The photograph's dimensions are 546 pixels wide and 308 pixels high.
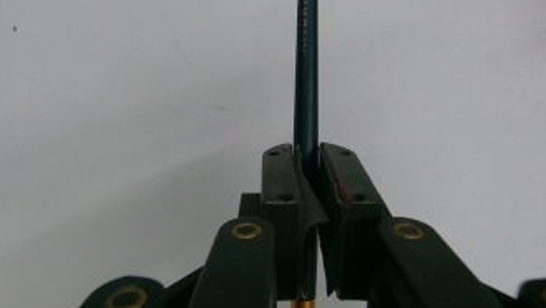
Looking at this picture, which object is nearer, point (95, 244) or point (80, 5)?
point (95, 244)

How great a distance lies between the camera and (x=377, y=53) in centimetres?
18.3

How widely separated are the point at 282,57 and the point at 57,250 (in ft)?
0.427

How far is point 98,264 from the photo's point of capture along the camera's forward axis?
14.1 centimetres

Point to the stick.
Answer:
[306,40]

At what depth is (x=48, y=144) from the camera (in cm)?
15.4

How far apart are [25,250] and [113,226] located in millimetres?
34

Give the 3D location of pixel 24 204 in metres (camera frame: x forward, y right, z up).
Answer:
(0.145, -0.102, -0.021)

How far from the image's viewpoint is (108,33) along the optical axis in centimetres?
17.3

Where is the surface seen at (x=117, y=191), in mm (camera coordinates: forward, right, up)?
(150, -66, -16)

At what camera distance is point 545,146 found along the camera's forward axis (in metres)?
0.176

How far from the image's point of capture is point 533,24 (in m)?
0.198

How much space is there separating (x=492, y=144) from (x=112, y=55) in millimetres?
187

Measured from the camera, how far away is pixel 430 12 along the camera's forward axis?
0.194 meters

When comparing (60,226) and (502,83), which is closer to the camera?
(60,226)

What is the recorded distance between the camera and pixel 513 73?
0.187 m

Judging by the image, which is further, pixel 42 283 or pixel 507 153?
pixel 507 153
